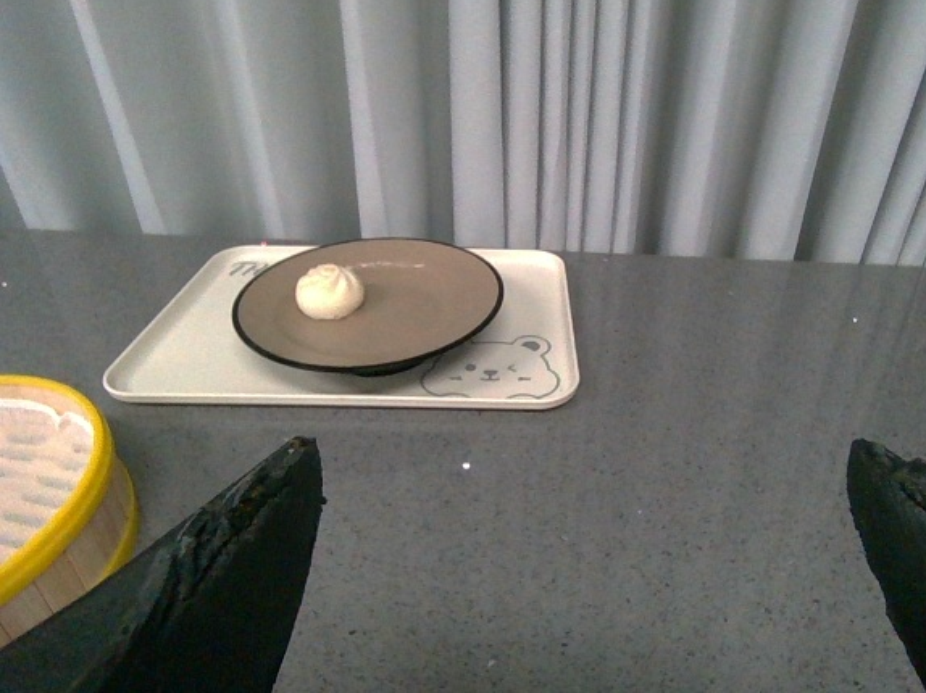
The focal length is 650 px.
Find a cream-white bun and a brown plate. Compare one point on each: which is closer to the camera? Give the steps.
Cream-white bun: at (328, 294), depth ≈ 54.4 cm
Brown plate: at (431, 290), depth ≈ 60.4 cm
Comparison: 54.4 < 60.4
Closer: cream-white bun
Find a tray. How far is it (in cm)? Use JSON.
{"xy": [187, 358], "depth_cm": 54.3}
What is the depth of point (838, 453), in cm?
45.7
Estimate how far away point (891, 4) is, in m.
0.59
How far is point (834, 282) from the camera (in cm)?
69.2
